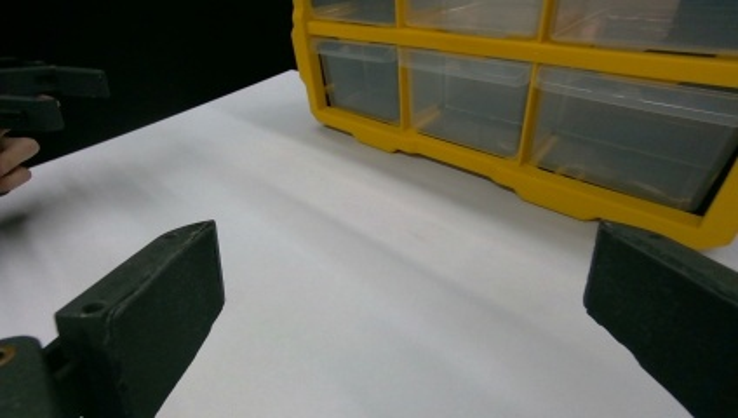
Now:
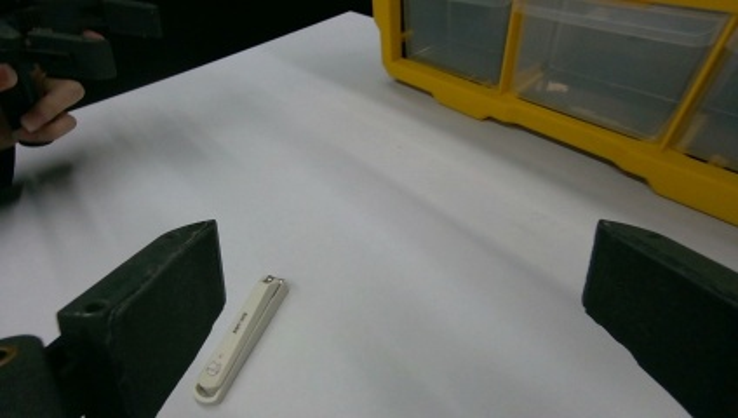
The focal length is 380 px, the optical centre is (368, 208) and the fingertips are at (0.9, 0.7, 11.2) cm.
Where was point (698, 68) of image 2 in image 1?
[527, 101]
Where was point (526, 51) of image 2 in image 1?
[421, 95]
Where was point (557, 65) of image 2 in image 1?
[451, 105]
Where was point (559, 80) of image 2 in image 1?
[453, 117]
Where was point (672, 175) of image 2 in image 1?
[530, 184]
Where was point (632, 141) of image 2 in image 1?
[500, 160]
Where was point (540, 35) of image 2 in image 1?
[433, 83]
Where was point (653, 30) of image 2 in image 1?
[491, 76]
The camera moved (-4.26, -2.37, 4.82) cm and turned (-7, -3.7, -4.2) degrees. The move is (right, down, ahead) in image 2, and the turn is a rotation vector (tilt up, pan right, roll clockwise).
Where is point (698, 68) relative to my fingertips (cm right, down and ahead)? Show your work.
Same point in image 1: (527, 101)
Lens distortion: small
Without the rotation = (527, 101) rotated by (7, 3.7, 4.2) degrees = (574, 59)
Disparity in x = 574 − 698 = -124 px
Pixels from centre = 574 − 368 = 206 px
Depth = (focal length × move right − pixels from centre × move ahead) / disparity = (380 × (-4.26) − 206 × 4.82) / (-124) = (-1618.8 − 992.92) / (-124) = -2611.72 / (-124) = 21.1 cm
Right of the camera ≈ 18.6 cm
Down from the camera ≈ -7.8 cm
From the fingertips = (right, down, depth) − fingertips = (18.6, -7.8, 21.1) − (0.9, 0.7, 11.2) = (17.7, -8.5, 9.9) cm
Is that point where the fingertips would close? no
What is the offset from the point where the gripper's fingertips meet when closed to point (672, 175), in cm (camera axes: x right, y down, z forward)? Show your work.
Same point in image 1: (530, 184)
Lens distortion: small
Without the rotation = (530, 184) rotated by (7, 3.7, 4.2) degrees = (565, 149)
Disparity in x = 565 − 672 = -107 px
Pixels from centre = 565 − 368 = 197 px
Depth = (focal length × move right − pixels from centre × move ahead) / disparity = (380 × (-4.26) − 197 × 4.82) / (-107) = (-1618.8 − 949.54) / (-107) = -2568.34 / (-107) = 24.0 cm
Right of the camera ≈ 19.5 cm
Down from the camera ≈ -2.1 cm
From the fingertips = (right, down, depth) − fingertips = (19.5, -2.1, 24.0) − (0.9, 0.7, 11.2) = (18.6, -2.8, 12.8) cm
Is that point where the fingertips would close? no
